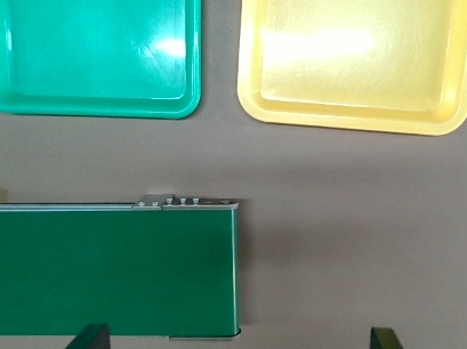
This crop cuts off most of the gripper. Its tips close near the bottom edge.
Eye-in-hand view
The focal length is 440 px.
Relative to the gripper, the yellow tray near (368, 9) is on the right.
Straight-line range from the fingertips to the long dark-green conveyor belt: sixteen inches.
